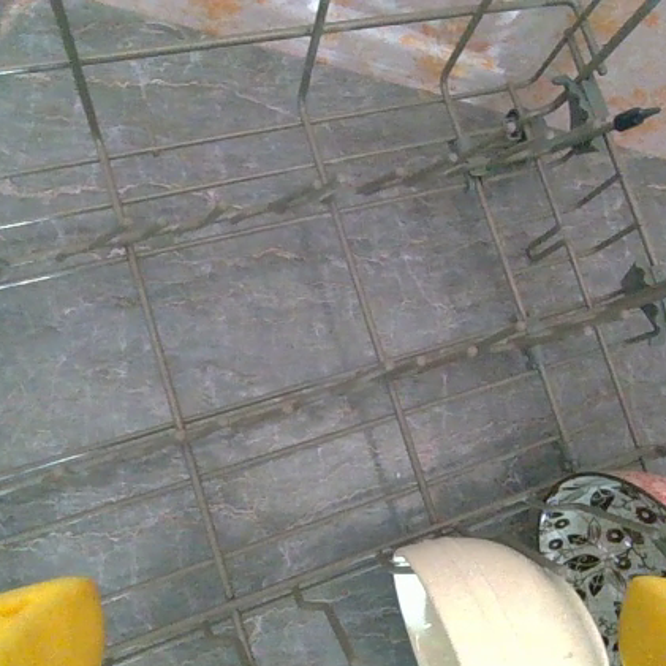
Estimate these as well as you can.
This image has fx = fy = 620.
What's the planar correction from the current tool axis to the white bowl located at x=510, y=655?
5.2 centimeters to the right, 11.0 centimeters down
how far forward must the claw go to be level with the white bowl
approx. 8.2 centimeters
